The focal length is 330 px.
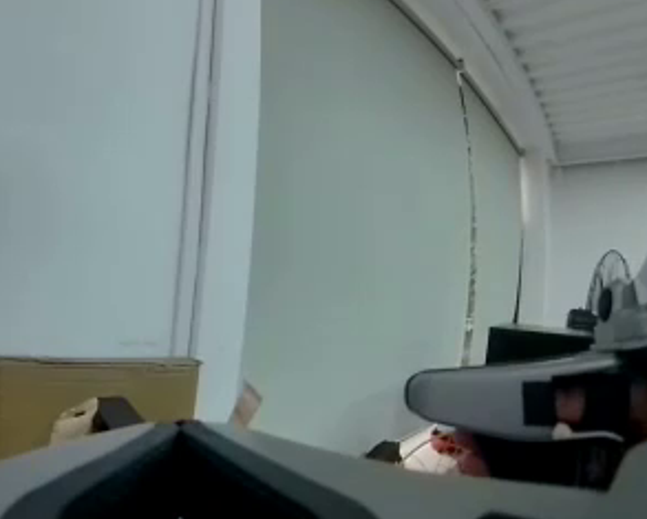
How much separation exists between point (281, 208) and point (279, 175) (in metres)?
0.085

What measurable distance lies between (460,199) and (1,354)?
1.990 meters

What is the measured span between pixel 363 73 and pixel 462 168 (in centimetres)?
95.4

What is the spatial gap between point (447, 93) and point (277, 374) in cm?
178.9

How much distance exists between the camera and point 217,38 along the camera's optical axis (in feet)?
1.743

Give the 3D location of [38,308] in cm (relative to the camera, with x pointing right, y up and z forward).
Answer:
(-35.6, -6.6, 31.6)

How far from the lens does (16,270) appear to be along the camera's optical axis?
0.295 m

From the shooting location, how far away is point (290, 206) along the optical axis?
2.852 ft

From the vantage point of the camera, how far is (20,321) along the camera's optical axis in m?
0.297

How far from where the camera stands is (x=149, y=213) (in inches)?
17.50

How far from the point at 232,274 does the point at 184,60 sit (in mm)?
386

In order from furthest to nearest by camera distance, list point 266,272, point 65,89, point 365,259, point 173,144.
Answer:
point 365,259, point 266,272, point 173,144, point 65,89

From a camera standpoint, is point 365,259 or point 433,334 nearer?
point 365,259

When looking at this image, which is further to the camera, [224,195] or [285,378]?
[285,378]

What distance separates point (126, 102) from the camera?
1.364ft

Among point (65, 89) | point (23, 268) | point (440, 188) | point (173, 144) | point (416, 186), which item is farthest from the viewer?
point (440, 188)

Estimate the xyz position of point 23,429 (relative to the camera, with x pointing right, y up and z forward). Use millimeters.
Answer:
(-352, -227, 270)

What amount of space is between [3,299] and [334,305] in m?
0.845

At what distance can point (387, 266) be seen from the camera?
124.1 cm

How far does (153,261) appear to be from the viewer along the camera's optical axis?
449 mm

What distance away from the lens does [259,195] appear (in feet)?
2.590

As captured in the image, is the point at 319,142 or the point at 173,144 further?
the point at 319,142

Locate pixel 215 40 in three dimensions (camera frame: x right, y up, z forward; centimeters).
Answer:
(-16.5, 40.6, 53.0)
